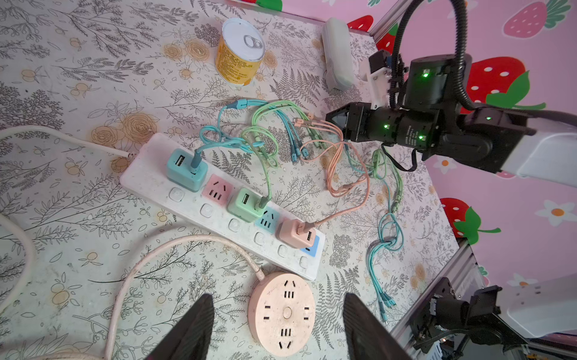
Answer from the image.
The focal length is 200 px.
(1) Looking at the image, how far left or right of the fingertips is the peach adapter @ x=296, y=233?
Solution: 0.025 meters right
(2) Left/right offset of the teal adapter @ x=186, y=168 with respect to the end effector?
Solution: 0.102 meters left
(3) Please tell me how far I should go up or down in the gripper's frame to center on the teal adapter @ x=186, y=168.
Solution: 0.005 meters up
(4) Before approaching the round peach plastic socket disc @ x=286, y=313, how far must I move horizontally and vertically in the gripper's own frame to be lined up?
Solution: 0.012 meters right / 0.194 meters down
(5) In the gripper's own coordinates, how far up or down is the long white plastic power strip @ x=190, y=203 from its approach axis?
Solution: 0.046 meters down
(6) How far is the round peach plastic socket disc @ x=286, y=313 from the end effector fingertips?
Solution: 0.231 meters
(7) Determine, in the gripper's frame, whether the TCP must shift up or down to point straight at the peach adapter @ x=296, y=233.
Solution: down
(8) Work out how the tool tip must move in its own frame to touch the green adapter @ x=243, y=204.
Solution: 0.042 meters left / 0.040 meters down / 0.154 meters forward
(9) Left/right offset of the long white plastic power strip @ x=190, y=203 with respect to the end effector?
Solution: 0.114 meters left
